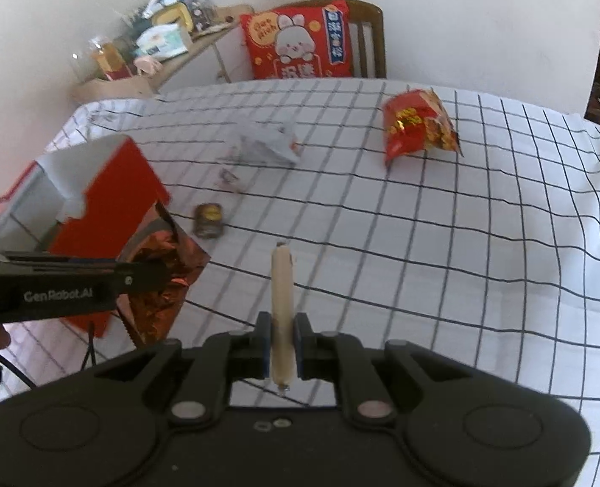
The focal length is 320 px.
Q: Estimate how far the point at (508, 63) lies from the point at (181, 125) in the physical scene.
A: I'd say 103.4 centimetres.
Q: Tell me the distance between the camera and the point at (181, 125).
A: Somewhere near 49.8 centimetres.
Q: Give the 3D distance separating the point at (367, 114) and the point at (259, 300).
A: Best guess: 28.9 centimetres.
